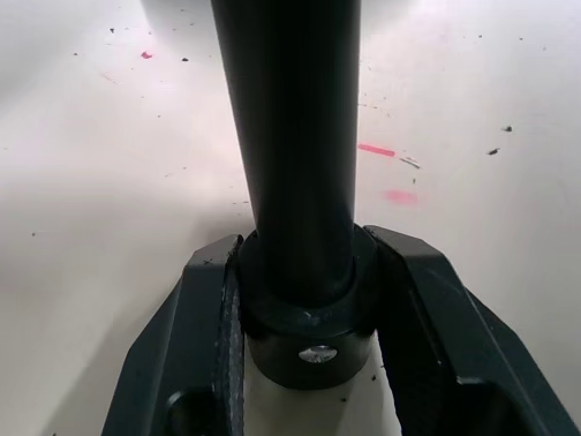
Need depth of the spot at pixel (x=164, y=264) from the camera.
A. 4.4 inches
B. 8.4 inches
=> A. 4.4 inches
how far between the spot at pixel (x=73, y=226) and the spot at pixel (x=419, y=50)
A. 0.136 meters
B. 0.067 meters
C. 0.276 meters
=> A. 0.136 meters
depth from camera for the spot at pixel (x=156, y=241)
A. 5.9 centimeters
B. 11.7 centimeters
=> B. 11.7 centimeters
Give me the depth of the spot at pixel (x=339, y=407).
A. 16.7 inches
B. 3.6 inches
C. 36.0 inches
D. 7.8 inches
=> B. 3.6 inches
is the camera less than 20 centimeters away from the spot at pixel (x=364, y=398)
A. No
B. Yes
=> B. Yes
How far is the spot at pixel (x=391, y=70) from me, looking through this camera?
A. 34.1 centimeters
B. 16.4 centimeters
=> B. 16.4 centimeters
